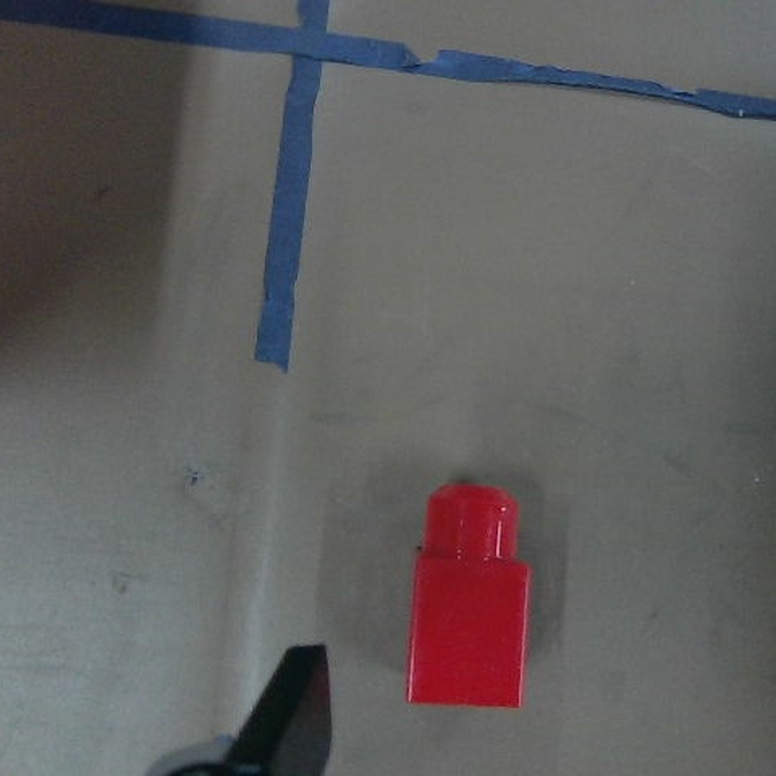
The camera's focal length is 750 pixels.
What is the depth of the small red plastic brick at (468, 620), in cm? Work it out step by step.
Physical size ≈ 5.8 cm
Edge pixels: (464, 703), (476, 485)
Size in pixels = √((476 - 464)² + (703 - 485)²) = 218 px
Depth = focal length × physical size / size in pixels = 750 × 5.8 / 218 = 20.0 cm
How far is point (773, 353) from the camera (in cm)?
25.3
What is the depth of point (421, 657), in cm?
19.6
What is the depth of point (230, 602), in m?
0.220
